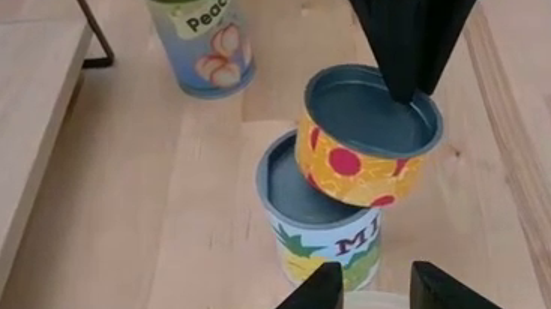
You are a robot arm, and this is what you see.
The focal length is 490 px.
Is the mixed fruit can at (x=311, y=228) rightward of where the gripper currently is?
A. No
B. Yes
A. No
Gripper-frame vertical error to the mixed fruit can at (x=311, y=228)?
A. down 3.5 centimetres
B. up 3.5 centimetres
A. down 3.5 centimetres
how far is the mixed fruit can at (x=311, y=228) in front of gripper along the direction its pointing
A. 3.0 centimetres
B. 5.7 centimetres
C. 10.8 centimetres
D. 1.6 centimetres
C. 10.8 centimetres
